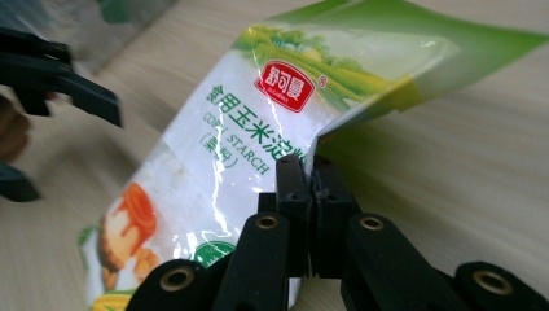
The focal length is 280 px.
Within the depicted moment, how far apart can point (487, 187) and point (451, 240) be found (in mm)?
32

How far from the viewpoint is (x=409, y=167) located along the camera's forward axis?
14.9cm

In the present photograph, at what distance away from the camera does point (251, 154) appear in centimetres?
12.2

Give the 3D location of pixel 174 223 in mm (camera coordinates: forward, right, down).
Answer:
(130, -46, 32)

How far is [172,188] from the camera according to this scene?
0.461 ft

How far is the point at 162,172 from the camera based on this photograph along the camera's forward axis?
0.493 feet

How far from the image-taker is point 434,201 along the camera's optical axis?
0.448 feet

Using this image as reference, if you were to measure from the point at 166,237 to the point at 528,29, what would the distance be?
0.764 ft

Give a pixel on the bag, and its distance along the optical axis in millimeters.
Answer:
(259, 130), 126 millimeters

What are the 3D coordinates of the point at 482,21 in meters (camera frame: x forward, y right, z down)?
(0.181, 0.135, -0.087)

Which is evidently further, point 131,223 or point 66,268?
point 66,268

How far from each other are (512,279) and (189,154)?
12.9 centimetres

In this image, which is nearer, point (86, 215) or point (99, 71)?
point (86, 215)

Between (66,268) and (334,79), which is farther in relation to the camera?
(66,268)

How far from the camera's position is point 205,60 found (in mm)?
276

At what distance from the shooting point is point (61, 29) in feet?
1.032

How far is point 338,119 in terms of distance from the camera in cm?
9.3

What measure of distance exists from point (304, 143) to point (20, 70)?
190 mm
